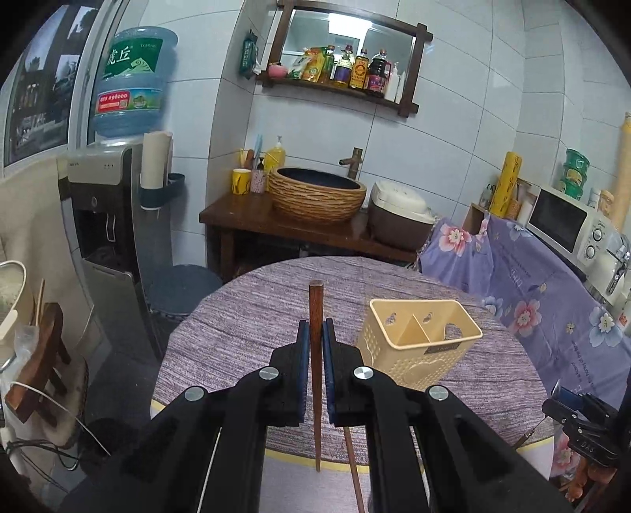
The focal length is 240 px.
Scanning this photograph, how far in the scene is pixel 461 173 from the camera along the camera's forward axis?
109.4 cm

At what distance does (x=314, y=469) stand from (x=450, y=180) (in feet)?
4.49

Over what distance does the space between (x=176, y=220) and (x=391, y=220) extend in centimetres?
81.0

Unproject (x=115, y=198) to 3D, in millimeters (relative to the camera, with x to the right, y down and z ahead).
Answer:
(-591, -196, 511)

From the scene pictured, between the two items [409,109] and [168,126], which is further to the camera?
[409,109]

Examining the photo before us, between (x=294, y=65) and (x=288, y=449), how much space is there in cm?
125.1

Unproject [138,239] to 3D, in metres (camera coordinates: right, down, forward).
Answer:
(-0.587, -0.085, 0.638)

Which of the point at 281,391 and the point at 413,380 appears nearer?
the point at 281,391

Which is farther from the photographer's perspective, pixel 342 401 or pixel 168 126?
pixel 168 126

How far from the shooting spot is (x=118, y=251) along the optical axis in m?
0.62

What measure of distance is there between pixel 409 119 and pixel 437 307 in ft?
3.55

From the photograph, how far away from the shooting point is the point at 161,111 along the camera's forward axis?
2.033ft

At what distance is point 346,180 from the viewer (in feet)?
3.37

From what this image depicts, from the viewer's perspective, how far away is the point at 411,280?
630mm

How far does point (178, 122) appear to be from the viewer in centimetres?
65.2

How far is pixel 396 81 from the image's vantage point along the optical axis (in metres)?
0.82

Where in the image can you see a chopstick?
[316, 379]

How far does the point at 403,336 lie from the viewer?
282 mm
